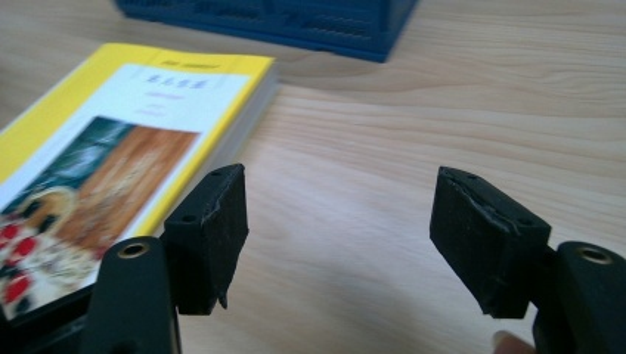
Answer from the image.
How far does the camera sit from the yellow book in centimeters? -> approximately 16.7 centimetres
